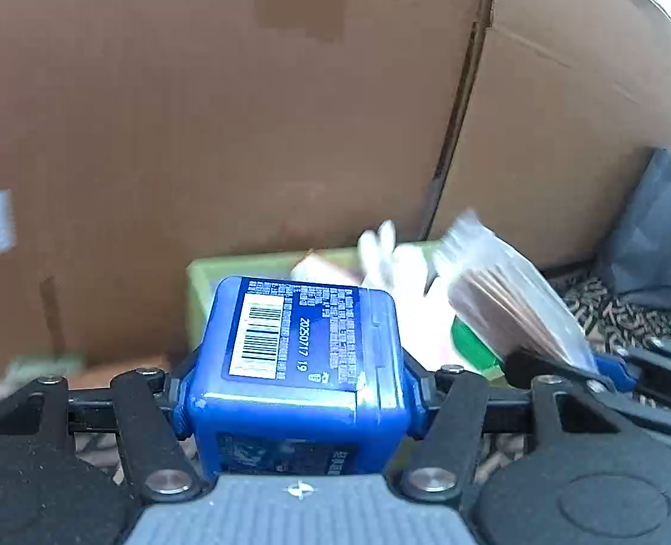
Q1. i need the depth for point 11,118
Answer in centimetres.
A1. About 19.0 centimetres

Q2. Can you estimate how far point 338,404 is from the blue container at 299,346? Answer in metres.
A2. About 0.020 metres

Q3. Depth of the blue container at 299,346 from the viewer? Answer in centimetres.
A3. About 11.1 centimetres

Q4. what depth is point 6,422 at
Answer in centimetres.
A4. About 7.3 centimetres

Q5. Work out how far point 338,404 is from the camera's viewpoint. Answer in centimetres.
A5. About 9.8 centimetres

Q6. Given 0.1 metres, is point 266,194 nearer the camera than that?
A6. No

